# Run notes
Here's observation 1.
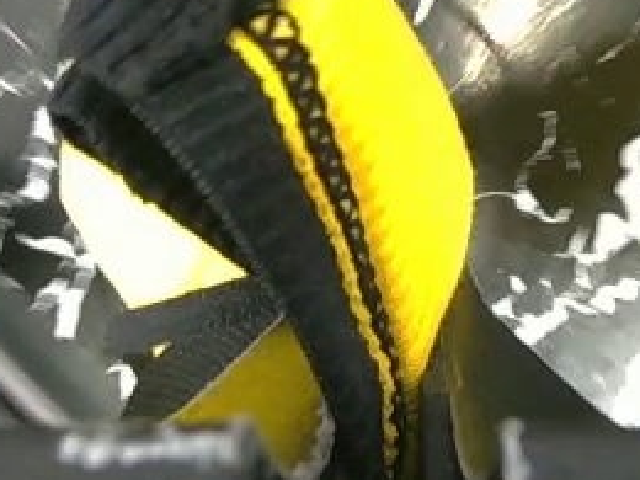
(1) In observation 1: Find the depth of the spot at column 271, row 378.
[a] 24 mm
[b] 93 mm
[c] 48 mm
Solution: b
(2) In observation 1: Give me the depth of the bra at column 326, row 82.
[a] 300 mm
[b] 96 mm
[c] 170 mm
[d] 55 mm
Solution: b
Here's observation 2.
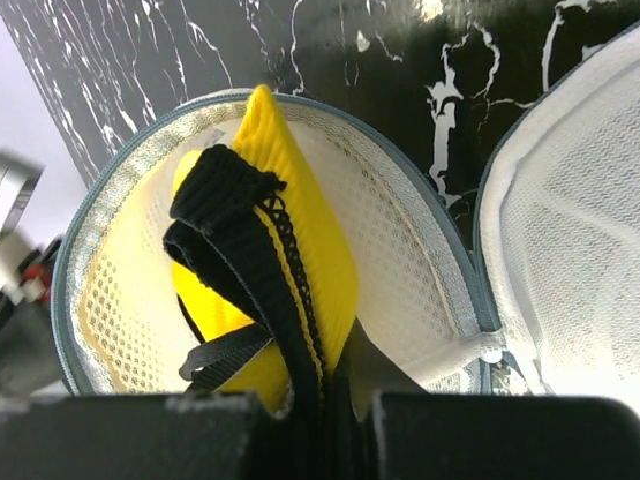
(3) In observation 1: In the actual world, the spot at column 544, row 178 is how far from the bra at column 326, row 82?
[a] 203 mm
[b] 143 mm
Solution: a
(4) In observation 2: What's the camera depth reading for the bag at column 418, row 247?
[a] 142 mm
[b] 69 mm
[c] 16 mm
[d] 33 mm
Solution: a
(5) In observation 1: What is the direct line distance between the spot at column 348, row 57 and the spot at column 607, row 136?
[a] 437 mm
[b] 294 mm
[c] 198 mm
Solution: c
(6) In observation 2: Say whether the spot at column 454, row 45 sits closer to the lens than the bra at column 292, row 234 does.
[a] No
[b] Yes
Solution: a
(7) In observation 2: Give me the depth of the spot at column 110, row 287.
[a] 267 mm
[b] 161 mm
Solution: b
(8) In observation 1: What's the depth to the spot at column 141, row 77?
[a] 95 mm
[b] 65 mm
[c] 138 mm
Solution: a
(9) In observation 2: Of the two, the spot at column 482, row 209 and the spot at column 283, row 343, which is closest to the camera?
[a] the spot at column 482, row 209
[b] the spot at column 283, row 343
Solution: b
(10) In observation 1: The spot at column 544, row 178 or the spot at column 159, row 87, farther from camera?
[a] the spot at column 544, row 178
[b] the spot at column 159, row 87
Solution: a
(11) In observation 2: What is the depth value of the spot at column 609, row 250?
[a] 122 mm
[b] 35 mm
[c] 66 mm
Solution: a
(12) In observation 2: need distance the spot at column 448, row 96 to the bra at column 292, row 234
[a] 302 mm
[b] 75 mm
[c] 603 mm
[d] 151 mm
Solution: b
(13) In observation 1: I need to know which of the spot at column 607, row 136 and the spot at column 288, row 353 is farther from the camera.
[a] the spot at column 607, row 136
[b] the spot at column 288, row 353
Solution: a
